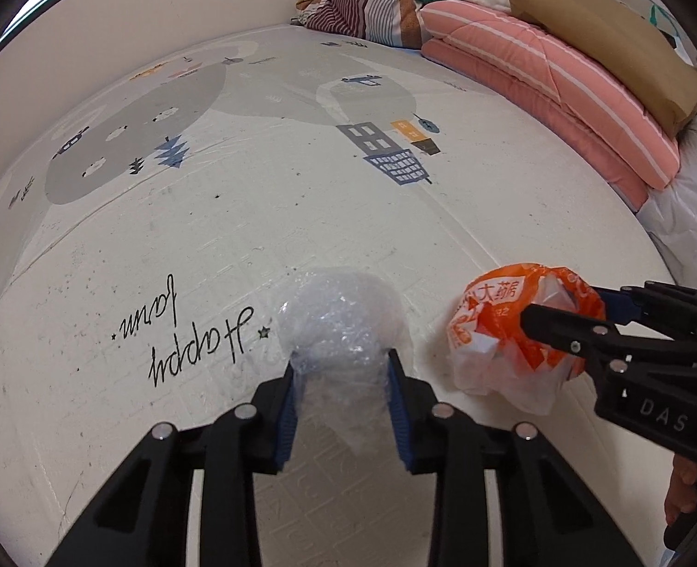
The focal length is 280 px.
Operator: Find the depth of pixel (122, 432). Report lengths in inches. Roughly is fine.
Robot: 5 in
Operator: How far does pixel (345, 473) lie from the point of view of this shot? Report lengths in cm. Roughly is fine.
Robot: 13 cm
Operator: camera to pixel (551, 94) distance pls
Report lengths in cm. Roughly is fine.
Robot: 31 cm
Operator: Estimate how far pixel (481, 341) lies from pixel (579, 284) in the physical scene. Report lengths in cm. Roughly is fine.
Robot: 7 cm
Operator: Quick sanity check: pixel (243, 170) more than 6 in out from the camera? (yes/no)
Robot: Yes
